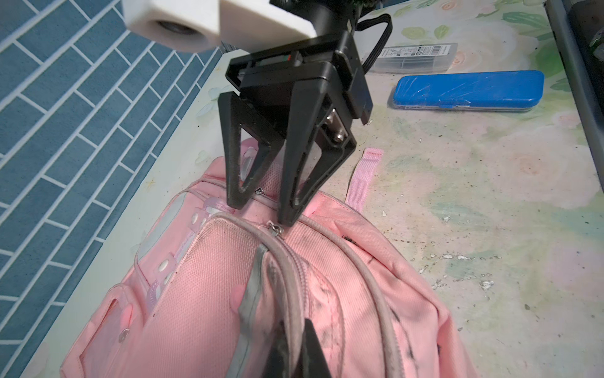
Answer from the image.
Depth-wise, the point at x=532, y=13 or the point at x=500, y=198: which comes first? Return JSON. -> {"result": "point at x=500, y=198"}
Which of the point at x=475, y=284 and the point at x=442, y=307 is the camera farther from? Return JSON. -> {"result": "point at x=475, y=284"}
Between the point at x=269, y=46 and the point at x=443, y=79, which is at greater depth? Return JSON. -> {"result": "point at x=443, y=79"}
Determine the distance from the point at x=269, y=46 to the point at x=443, y=79. In centimeters, please. Return JSON. -> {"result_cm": 29.0}
